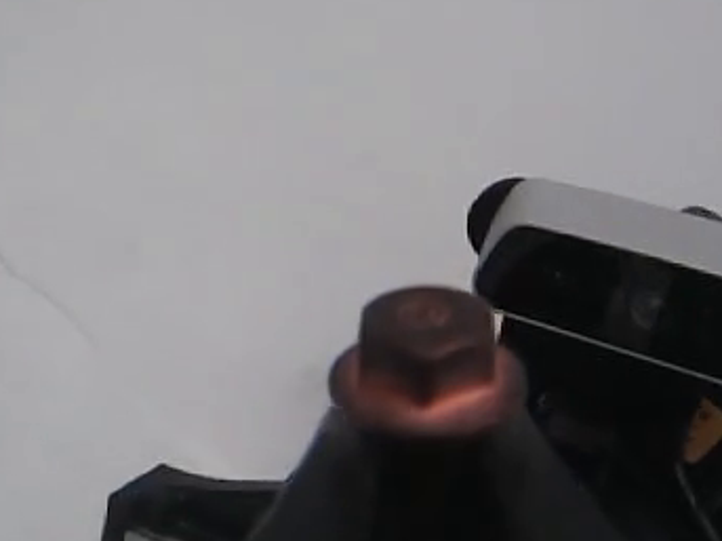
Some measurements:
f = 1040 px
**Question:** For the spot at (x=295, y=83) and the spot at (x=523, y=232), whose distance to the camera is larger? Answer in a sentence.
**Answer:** I'd go with the spot at (x=295, y=83).

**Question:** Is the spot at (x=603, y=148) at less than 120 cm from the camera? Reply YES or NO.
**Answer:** YES

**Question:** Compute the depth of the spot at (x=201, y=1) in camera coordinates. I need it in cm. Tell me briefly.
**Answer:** Depth: 65.8 cm.

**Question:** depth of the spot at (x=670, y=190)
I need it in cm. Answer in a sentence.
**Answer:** It's 66.1 cm away.

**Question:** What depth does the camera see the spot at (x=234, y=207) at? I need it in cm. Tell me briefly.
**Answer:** Roughly 69.9 cm from the viewpoint.

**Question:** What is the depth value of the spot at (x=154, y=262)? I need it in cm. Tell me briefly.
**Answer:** 71.7 cm or so.

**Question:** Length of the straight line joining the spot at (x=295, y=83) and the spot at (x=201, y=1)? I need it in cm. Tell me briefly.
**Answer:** Roughly 7.9 cm.

